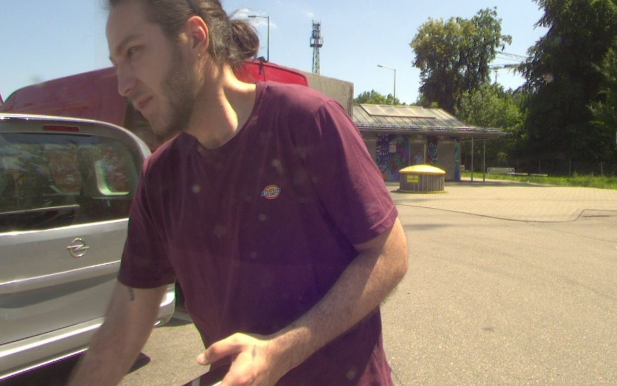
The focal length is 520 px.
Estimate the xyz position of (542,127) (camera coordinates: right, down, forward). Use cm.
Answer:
(2377, -637, 5042)

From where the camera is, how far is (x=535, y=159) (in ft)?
182

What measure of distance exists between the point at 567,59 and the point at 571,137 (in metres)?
7.42

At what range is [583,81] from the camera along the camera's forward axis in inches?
1875

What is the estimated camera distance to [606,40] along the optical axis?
152ft

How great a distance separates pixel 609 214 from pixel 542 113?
40509 mm

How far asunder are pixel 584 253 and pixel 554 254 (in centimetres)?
52

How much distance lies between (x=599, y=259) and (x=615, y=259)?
23 centimetres

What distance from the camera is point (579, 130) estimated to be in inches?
1855

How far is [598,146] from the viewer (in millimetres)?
46018

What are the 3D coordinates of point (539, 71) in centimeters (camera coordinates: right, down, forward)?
(2380, -1202, 5095)

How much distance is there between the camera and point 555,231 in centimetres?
1070

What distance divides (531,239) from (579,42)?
48.2 meters

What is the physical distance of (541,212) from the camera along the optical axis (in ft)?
47.7

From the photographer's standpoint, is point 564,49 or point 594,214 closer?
point 594,214

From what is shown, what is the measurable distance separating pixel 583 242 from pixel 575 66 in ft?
143

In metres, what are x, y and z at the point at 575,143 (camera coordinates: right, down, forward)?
(25.19, -4.52, 46.74)

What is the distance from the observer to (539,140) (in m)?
54.5

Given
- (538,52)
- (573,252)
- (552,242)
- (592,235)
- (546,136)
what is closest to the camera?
(573,252)

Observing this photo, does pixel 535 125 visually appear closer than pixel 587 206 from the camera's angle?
No

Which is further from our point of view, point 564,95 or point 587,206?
point 564,95

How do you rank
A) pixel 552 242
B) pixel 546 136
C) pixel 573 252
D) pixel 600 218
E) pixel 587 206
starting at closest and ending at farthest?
pixel 573 252 → pixel 552 242 → pixel 600 218 → pixel 587 206 → pixel 546 136

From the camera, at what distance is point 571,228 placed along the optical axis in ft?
37.1
